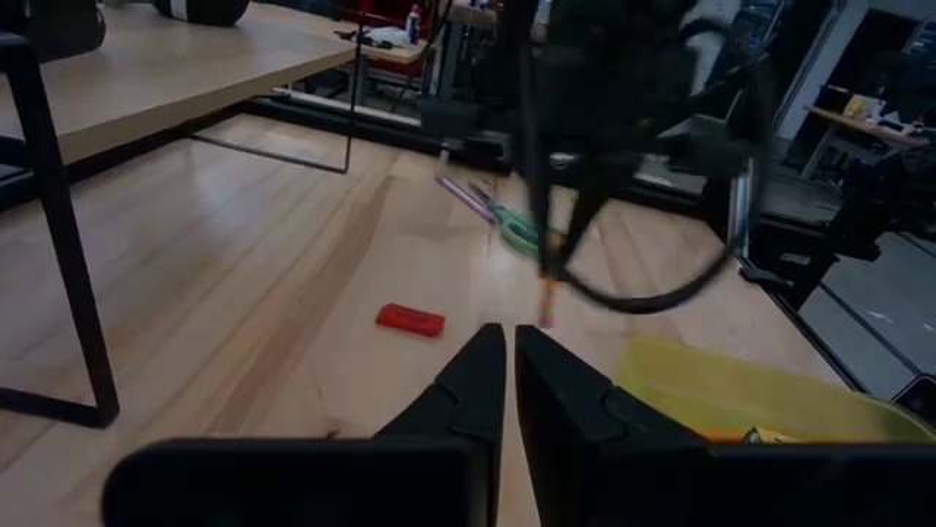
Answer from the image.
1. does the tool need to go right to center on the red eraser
no
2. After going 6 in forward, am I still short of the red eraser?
yes
